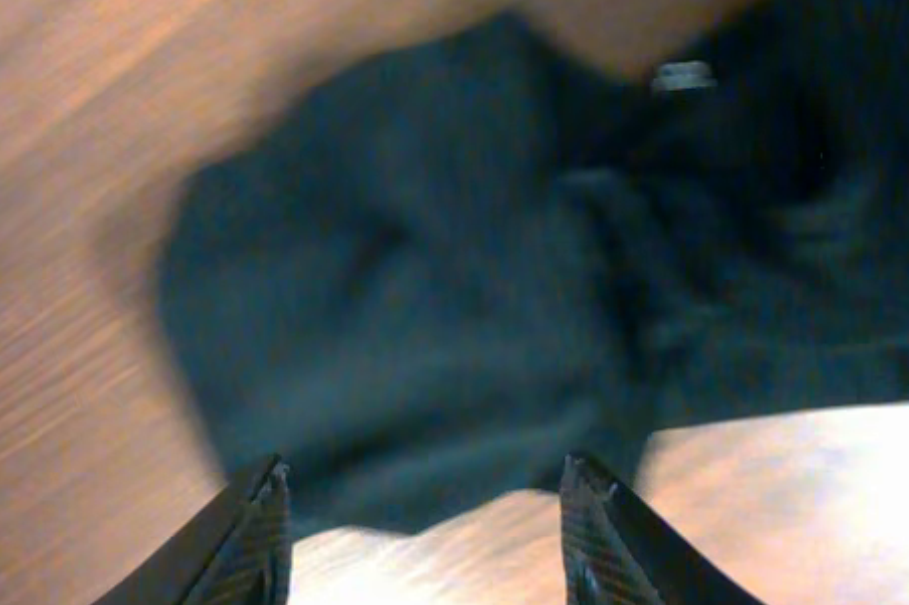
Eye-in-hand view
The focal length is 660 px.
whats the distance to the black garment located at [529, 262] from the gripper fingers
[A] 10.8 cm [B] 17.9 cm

B

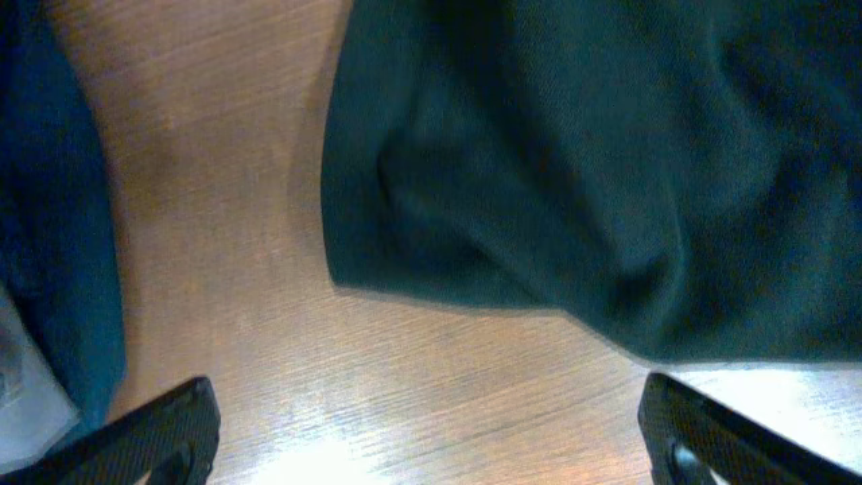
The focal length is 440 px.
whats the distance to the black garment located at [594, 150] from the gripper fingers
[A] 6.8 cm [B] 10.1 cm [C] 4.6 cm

B

